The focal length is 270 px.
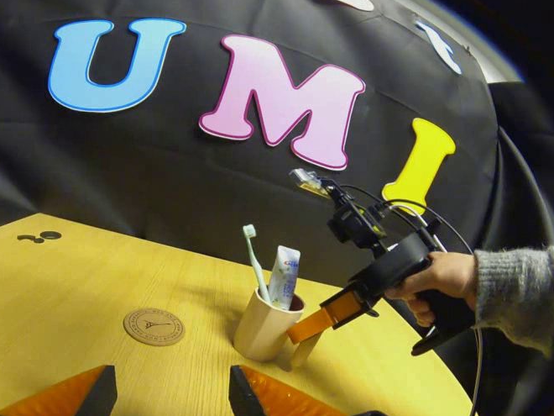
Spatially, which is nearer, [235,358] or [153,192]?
[235,358]

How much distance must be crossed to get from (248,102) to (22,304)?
620mm

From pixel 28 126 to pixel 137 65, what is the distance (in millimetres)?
341

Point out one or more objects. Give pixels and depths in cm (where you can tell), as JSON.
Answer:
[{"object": "pale green toothbrush", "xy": [255, 252]}, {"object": "black cloth wall", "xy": [112, 170], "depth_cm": 55.6}, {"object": "round brown coaster", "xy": [154, 326], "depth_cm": 31.6}, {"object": "beige cup", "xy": [263, 331], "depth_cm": 32.1}, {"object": "white toothpaste tube", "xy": [286, 277], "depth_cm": 35.7}]

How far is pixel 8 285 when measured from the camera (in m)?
0.24

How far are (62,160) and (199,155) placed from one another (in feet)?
1.17

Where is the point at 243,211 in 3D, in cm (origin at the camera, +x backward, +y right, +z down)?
(-66.2, -8.2, 1.0)

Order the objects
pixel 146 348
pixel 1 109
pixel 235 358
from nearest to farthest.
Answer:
pixel 146 348 → pixel 235 358 → pixel 1 109

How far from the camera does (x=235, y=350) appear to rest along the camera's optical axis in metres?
0.33

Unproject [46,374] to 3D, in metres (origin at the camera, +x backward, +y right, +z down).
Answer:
(-0.145, -0.220, 0.192)

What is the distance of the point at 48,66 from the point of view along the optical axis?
0.40m

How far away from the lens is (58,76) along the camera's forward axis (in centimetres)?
42.2

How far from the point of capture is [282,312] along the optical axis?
316 millimetres

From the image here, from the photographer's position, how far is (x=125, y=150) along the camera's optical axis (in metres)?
0.55

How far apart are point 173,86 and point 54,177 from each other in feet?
1.33

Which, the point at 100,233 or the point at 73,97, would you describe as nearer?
the point at 73,97

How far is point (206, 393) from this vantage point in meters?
0.23

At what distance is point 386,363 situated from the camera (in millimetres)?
441
